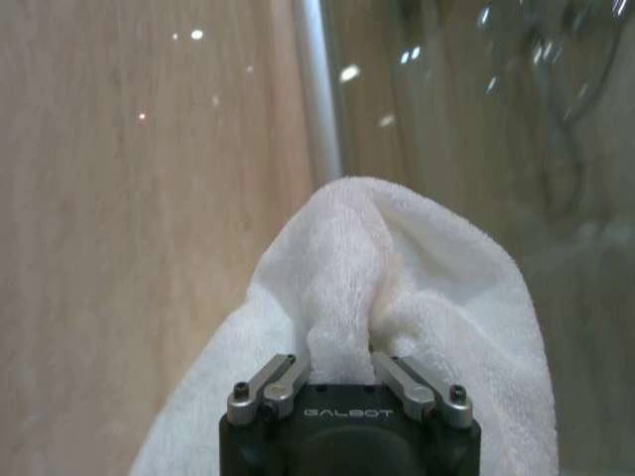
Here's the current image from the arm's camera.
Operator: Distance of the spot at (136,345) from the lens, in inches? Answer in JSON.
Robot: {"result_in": 8.1}
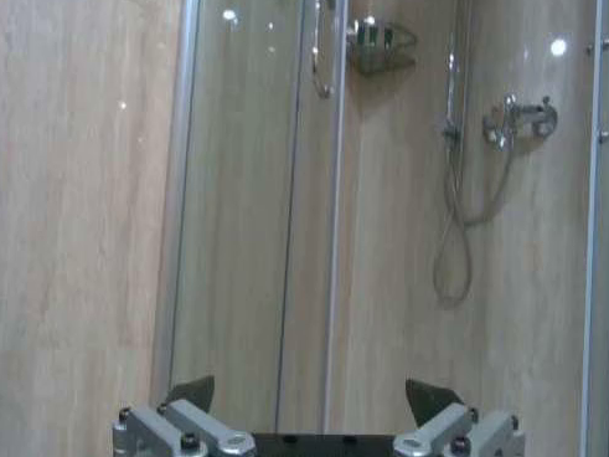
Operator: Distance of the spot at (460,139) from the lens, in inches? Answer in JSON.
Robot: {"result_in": 55.2}
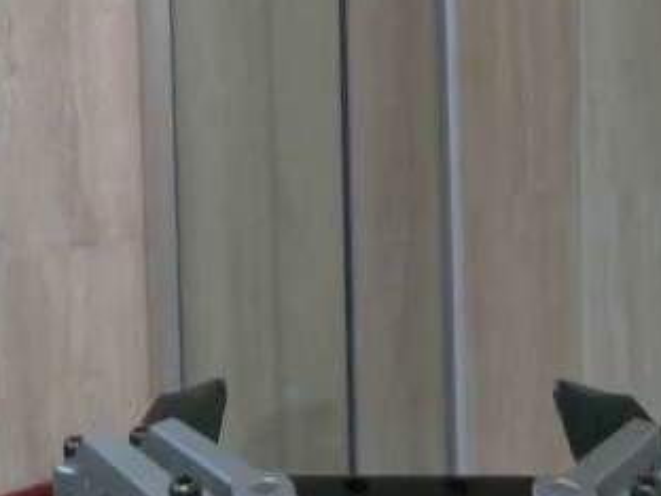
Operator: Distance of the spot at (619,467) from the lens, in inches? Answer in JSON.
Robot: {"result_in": 5.8}
